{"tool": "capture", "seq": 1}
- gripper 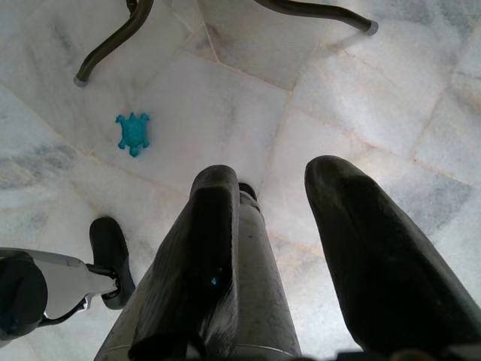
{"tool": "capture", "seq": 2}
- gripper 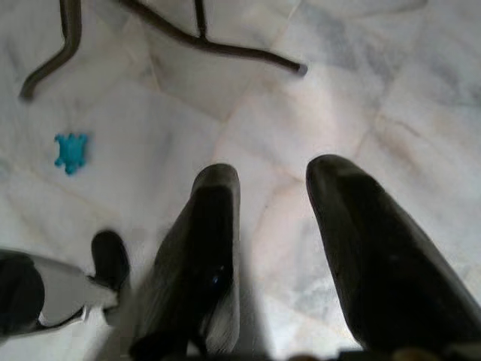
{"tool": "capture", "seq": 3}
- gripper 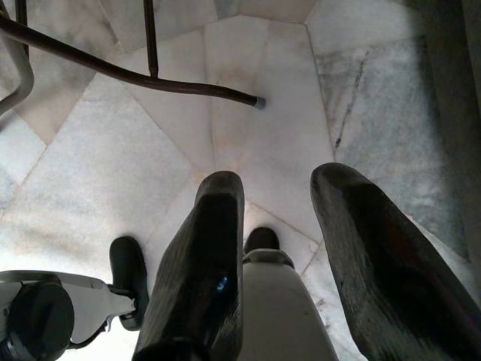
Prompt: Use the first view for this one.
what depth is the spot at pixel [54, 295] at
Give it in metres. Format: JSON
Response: {"answer_m": 0.380}

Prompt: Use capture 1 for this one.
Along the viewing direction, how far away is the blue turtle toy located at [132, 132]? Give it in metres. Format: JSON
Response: {"answer_m": 0.630}

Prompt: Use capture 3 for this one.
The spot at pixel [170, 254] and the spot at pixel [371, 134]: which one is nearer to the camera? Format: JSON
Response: {"answer": "spot at pixel [170, 254]"}

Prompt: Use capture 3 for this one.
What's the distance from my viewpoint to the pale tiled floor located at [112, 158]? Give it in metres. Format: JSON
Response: {"answer_m": 0.678}

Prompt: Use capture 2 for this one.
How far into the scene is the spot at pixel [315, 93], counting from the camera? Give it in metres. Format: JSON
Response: {"answer_m": 0.674}

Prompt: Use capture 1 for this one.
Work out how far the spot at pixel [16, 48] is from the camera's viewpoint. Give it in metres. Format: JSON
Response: {"answer_m": 0.668}

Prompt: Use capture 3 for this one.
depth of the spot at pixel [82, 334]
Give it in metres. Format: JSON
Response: {"answer_m": 0.398}

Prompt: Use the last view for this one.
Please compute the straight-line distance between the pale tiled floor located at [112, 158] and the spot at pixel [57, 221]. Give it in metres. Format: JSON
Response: {"answer_m": 0.188}

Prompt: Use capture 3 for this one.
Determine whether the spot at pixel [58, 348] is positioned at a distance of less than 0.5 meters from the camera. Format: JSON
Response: {"answer": true}

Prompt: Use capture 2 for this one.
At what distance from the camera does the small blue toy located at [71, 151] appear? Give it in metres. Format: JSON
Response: {"answer_m": 0.651}

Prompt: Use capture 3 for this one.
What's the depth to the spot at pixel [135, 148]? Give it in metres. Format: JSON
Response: {"answer_m": 0.677}

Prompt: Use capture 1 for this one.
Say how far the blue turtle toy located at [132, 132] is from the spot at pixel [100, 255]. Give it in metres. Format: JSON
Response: {"answer_m": 0.260}

